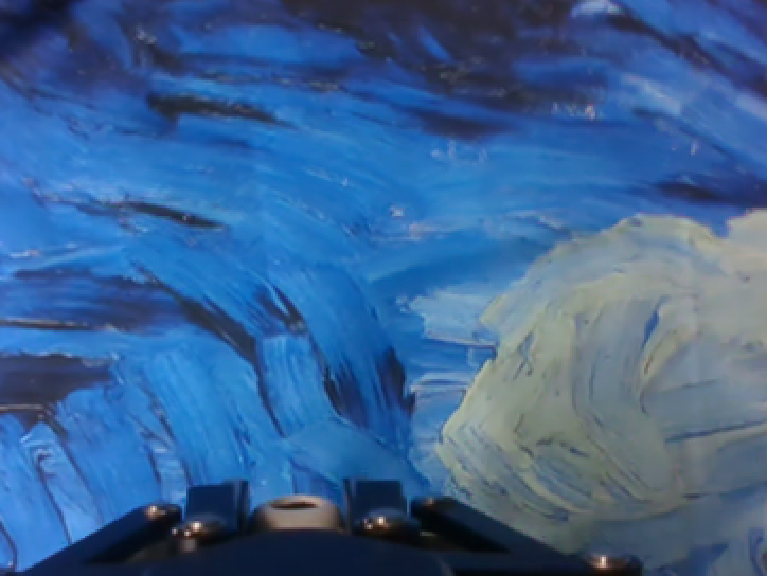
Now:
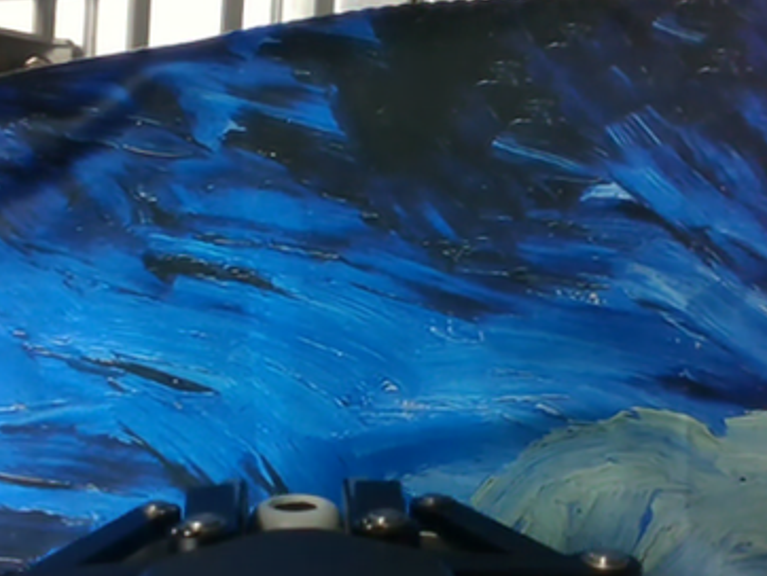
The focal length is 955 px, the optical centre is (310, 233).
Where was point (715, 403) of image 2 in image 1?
[715, 206]
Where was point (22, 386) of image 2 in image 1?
[34, 232]
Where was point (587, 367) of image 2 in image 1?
[589, 179]
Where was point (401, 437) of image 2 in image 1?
[412, 259]
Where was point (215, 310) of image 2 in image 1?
[220, 146]
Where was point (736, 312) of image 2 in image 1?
[728, 115]
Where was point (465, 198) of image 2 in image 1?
[457, 20]
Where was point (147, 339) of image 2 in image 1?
[155, 178]
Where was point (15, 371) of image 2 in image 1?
[26, 217]
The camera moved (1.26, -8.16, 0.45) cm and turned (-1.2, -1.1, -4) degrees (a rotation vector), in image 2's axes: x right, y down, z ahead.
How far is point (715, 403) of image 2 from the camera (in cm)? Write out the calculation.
Match in image 1: (715, 206)
Lens distortion: small
Without the rotation = (715, 206) rotated by (1.2, 1.1, 4) degrees = (739, 215)
Shift in y = 215 - 403 = -188 px
Pixels from centre = 215 - 233 = -18 px
Depth = (focal length * move down - pixels from centre * move ahead) / shift = (955 * (-8.16) - (-18) * 0.45) / (-188) = (-7792.8 - (-8.1)) / (-188) = -7784.7 / (-188) = 41.4 cm
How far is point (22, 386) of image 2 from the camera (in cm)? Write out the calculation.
Match in image 1: (34, 232)
Lens distortion: small
Without the rotation = (34, 232) rotated by (1.2, 1.1, 4) degrees = (55, 194)
Shift in y = 194 - 386 = -192 px
Pixels from centre = 194 - 233 = -39 px
Depth = (focal length * move down - pixels from centre * move ahead) / shift = (955 * (-8.16) - (-39) * 0.45) / (-192) = (-7792.8 - (-17.55)) / (-192) = -7775.25 / (-192) = 40.5 cm
